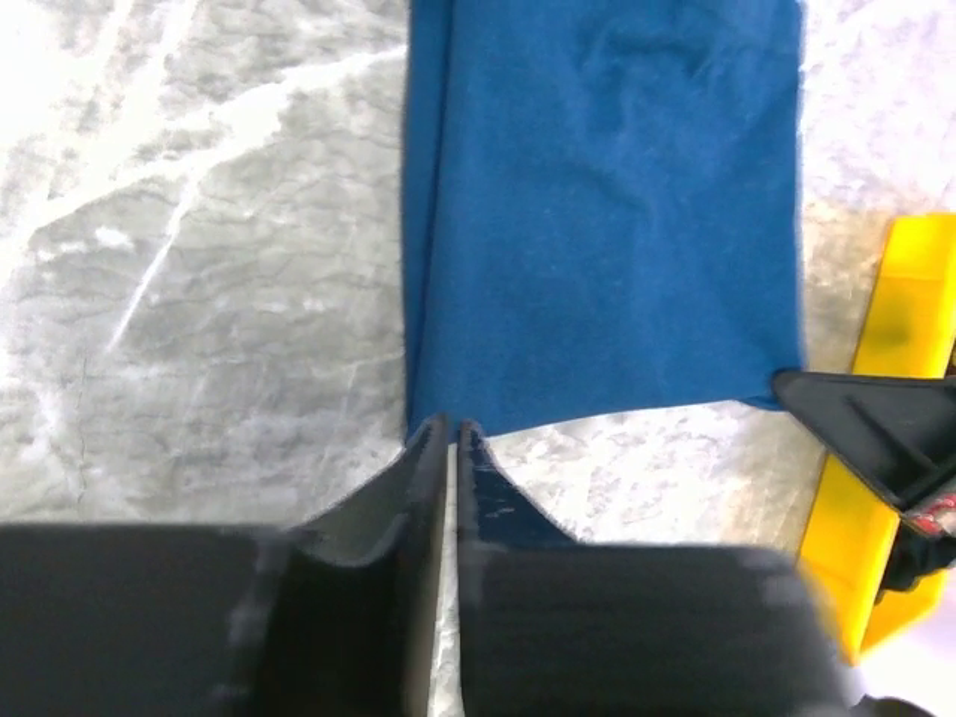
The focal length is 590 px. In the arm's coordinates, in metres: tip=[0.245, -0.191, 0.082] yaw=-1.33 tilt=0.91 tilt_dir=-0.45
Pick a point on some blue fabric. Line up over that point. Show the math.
Blue fabric: pixel (599, 193)
Going straight down, the gripper lands at: (330, 375)
Error right in the image ≈ 0.116 m
Error up in the image ≈ 0.065 m
Image right, in the arm's axes = (cos(yaw), sin(yaw)) = (cos(-1.33), sin(-1.33)) = (0.238, -0.971)
Image up, in the arm's axes = (-sin(yaw), cos(yaw)) = (0.971, 0.238)
Move = error right · image right + error up · image up = 0.116 · (0.238, -0.971) + 0.065 · (0.971, 0.238) = (0.091, -0.097) m
Target = tip + move = (0.245, -0.191) + (0.091, -0.097) = (0.336, -0.288) m
Length of the move = √(0.091² + (-0.097)²) = 0.133 m
Lined up already (within 0.02 m)? 0.133 ≥ 0.02, so no
